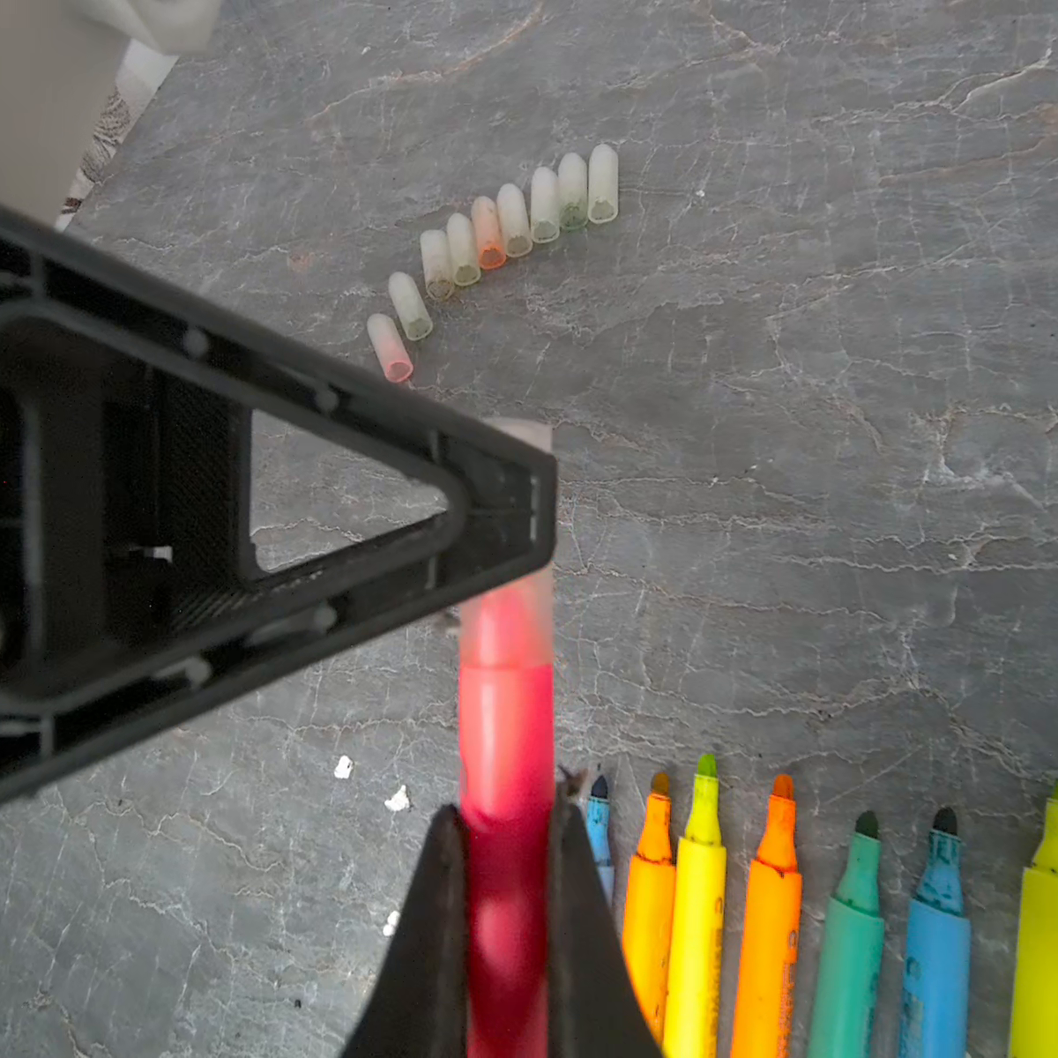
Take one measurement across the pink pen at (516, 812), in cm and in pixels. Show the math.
Physical span ≈ 1.3 cm
Opposite edges: (461, 813), (550, 812)
Apparent span = √((550 − 461)² + (813 − 812)²) = 89 px
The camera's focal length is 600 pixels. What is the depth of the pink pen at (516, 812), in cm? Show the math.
Distance from the camera = focal length × physical span / apparent span = 600 × 1.3 / 89 = 8.8 cm
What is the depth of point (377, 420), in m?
0.079
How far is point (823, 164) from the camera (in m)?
0.281
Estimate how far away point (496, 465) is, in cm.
8.3
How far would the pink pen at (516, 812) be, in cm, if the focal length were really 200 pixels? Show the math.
Distance from the camera = focal length × physical span / apparent span = 200 × 1.3 / 89 = 2.9 cm
